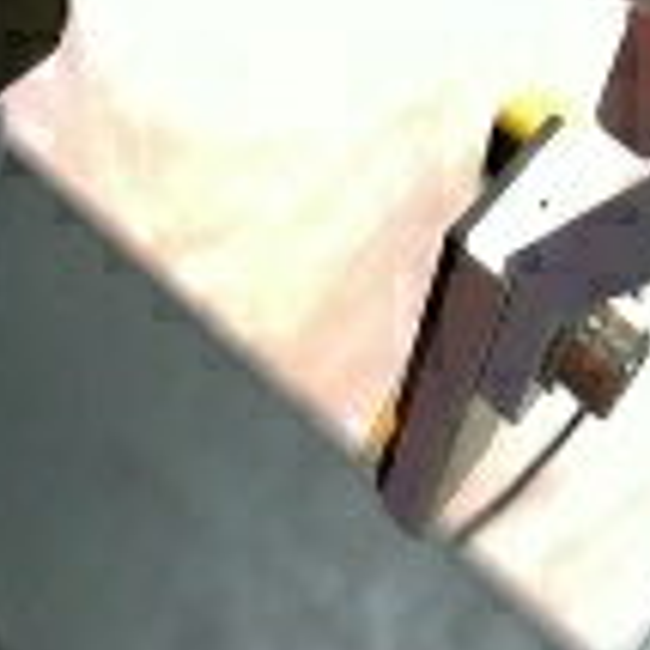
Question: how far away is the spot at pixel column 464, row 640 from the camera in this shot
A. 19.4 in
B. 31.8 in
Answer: A. 19.4 in

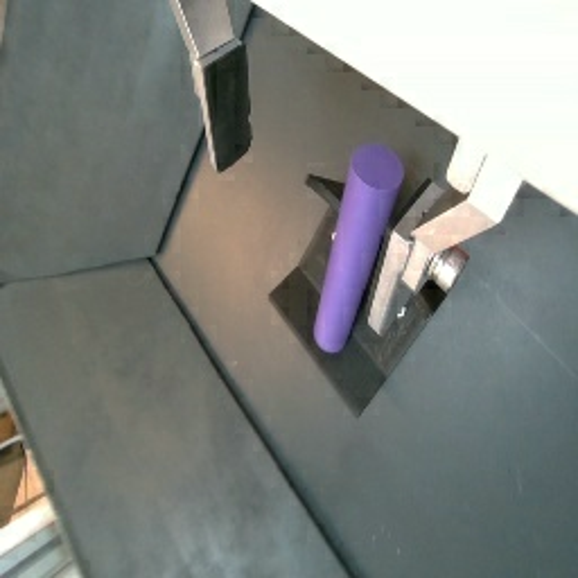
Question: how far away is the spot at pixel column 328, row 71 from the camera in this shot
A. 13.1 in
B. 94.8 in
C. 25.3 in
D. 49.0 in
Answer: A. 13.1 in

